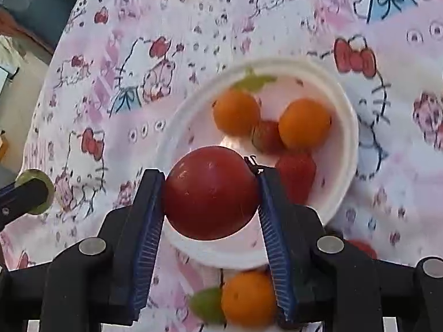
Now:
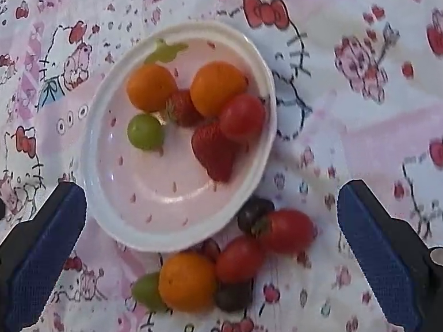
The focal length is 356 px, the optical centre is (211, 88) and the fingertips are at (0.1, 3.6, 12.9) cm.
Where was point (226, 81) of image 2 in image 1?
[314, 118]
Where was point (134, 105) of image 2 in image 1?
[219, 127]
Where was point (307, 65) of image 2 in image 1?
[388, 113]
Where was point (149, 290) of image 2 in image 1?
[209, 302]
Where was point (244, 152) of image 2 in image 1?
[320, 186]
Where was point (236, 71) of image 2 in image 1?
[323, 110]
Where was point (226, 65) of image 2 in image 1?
[315, 104]
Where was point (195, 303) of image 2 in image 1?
[254, 319]
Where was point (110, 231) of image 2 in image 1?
[175, 243]
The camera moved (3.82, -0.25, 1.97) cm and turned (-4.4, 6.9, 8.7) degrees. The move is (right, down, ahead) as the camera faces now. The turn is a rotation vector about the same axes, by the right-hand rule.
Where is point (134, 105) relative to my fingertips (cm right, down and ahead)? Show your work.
Match in image 1: (219, 127)
Lens distortion: small
Without the rotation = (219, 127) rotated by (4.4, -6.9, -8.7) degrees = (180, 101)
Parallax in x = 180 − 134 = 46 px
Pixels from centre = 180 − 211 = -31 px
Depth = (focal length × move right − pixels from centre × move ahead) ÷ parallax = (356 × 3.82 − (-31) × 1.97) ÷ 46 = (1359.92 − (-61.07)) ÷ 46 = 1420.99 ÷ 46 = 30.9 cm
Right of the camera = (x − centre x) × depth ÷ focal length = (134 − 211) × 30.9 ÷ 356 = -6.7 cm
Down from the camera = (y − centre y) × depth ÷ focal length = (105 − 88) × 30.9 ÷ 356 = 1.5 cm
Offset = (right, down, depth) − fingertips = (-6.7, 1.5, 30.9) − (0.1, 3.6, 12.9) = (-6.8, -2.1, 18.0) cm
Is that point where the fingertips would close? no
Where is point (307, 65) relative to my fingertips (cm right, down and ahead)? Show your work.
Match in image 1: (388, 113)
Lens distortion: too large to triangulate
Depth by eye ≈ 25.1 cm
Right of the camera ≈ 7.0 cm
Down from the camera ≈ -1.7 cm
Offset = (right, down, depth) − fingertips = (7.0, -1.7, 25.1) − (0.1, 3.6, 12.9) = (6.9, -5.3, 12.2) cm
Is that point where the fingertips would close? no
